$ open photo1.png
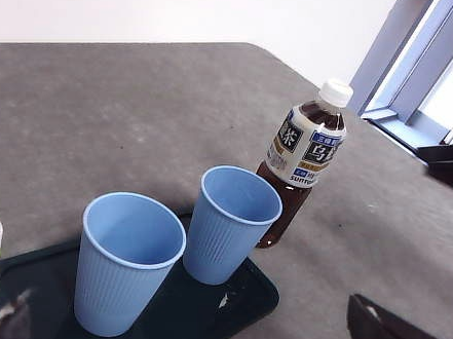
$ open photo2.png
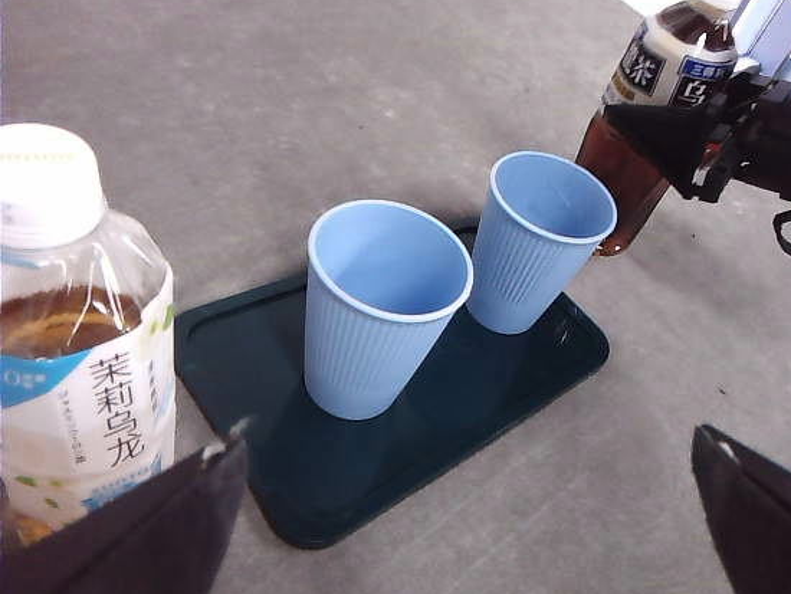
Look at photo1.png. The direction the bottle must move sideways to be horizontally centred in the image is left.
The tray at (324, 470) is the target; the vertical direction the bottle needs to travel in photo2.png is down.
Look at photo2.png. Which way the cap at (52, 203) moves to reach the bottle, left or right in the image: right.
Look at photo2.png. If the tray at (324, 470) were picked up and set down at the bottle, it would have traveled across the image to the right.
